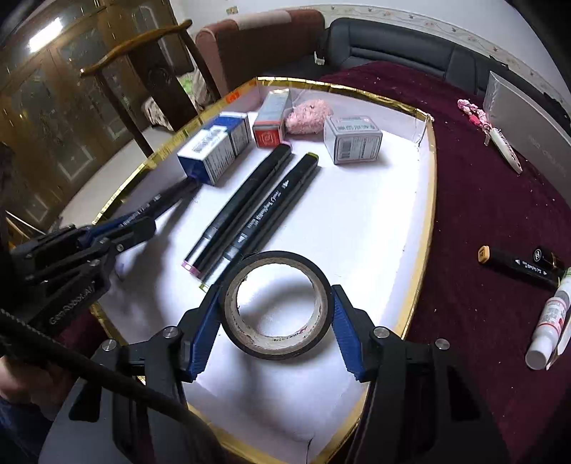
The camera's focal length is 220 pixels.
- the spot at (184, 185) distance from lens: 183 millimetres
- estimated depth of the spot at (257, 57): 931 millimetres
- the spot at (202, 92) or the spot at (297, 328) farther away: the spot at (202, 92)
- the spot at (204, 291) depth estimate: 142 millimetres
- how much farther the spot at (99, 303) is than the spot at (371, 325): 69 millimetres
